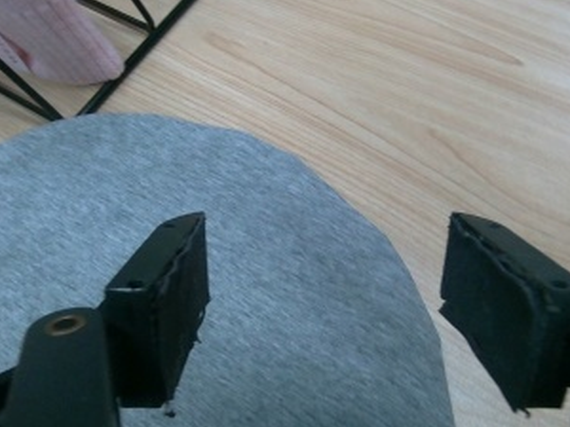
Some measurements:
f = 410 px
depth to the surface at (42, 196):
16.6 cm
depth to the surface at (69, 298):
15.3 cm
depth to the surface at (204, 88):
19.2 cm
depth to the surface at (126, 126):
17.4 cm
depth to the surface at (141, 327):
6.8 cm
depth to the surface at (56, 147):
16.9 cm
